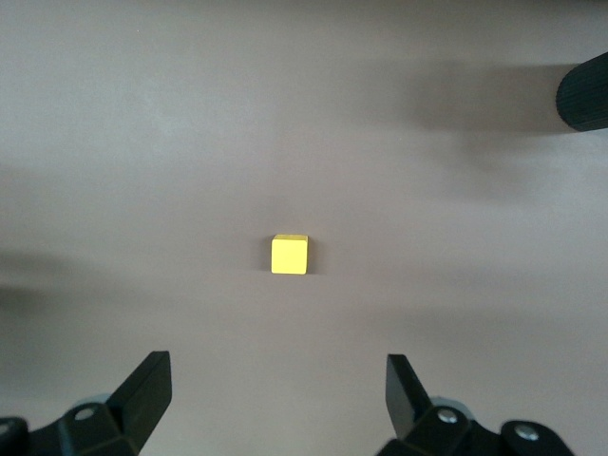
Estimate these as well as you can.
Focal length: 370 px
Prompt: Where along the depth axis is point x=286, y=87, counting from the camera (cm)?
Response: 54.0 cm.

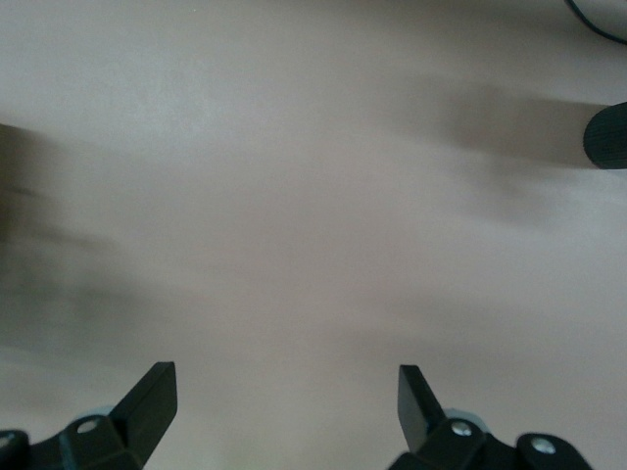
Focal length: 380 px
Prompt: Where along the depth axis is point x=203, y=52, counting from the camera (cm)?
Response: 56.4 cm.

